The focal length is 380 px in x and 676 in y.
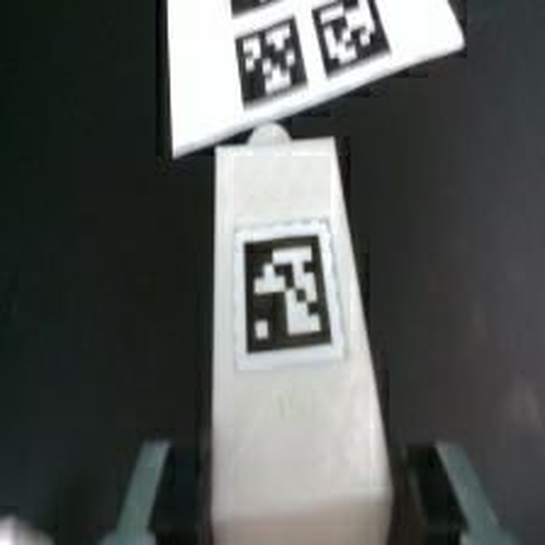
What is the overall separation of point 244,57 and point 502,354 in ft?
0.676

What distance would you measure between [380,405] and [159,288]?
0.439ft

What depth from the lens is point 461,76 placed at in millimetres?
263

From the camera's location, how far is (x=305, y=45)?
0.292m

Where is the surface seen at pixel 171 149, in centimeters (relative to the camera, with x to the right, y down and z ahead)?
(-7.4, -4.7, 27.1)

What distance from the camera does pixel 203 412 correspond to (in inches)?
8.05

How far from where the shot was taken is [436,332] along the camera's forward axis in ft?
0.670

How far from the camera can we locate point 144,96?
29.3 cm

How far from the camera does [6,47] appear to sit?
335 mm

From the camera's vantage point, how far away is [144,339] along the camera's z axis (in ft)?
0.733

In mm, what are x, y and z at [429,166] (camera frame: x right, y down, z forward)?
(95, -36, 240)

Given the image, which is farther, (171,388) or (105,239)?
(105,239)

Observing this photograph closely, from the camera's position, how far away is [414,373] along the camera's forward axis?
0.650ft

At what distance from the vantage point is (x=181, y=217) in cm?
25.0

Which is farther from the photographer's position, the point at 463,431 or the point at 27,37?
the point at 27,37

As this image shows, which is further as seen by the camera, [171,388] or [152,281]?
[152,281]

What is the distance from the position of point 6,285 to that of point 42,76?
0.385 ft

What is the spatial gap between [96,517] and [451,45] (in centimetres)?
27.9

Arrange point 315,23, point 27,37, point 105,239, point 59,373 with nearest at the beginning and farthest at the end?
1. point 59,373
2. point 105,239
3. point 315,23
4. point 27,37

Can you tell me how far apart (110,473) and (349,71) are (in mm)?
211

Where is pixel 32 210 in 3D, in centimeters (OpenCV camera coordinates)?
(-16.9, -2.2, 26.7)

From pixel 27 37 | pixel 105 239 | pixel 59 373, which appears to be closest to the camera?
pixel 59 373

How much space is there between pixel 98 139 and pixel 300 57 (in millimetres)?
153
